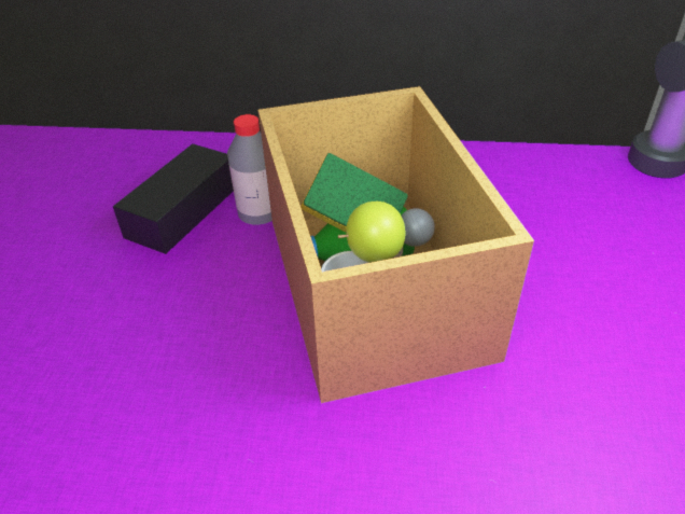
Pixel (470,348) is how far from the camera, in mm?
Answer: 629 millimeters
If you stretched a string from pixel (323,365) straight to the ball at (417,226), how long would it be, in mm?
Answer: 192 millimeters
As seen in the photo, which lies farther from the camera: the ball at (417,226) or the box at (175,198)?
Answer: the box
